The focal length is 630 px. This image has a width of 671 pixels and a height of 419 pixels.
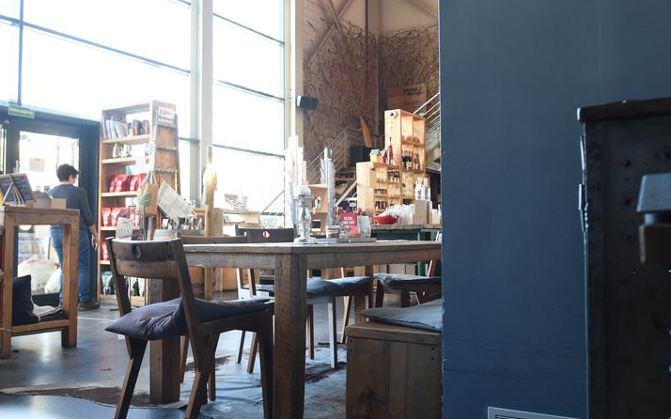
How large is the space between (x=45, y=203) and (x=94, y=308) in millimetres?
2261

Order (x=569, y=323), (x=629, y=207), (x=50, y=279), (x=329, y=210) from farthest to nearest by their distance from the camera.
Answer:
1. (x=50, y=279)
2. (x=329, y=210)
3. (x=569, y=323)
4. (x=629, y=207)

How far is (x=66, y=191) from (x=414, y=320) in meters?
5.12

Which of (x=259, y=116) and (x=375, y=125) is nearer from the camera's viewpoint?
(x=259, y=116)

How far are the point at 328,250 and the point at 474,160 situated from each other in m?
0.88

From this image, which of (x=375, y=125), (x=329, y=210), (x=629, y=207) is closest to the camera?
(x=629, y=207)

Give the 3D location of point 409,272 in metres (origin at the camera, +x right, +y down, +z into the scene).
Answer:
(0.73, 0.63, 6.26)

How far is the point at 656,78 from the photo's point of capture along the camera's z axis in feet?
4.83

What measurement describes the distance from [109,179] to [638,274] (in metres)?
7.28

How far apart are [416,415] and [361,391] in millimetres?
215

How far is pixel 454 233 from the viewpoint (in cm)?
176

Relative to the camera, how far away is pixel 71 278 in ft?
14.1

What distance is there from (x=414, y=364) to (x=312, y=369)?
4.75ft

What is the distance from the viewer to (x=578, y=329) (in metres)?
1.57

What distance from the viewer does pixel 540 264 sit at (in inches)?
64.2

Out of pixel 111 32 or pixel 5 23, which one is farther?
pixel 111 32

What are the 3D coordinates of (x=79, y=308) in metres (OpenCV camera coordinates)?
(-2.68, 1.04, 6.56)

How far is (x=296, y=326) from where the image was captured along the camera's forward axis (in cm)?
236

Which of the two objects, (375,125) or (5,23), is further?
(375,125)

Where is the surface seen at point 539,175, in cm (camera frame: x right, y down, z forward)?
(53, -9, 164)

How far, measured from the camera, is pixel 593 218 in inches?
44.5

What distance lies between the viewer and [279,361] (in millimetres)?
2396

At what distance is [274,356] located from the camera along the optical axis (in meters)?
2.41
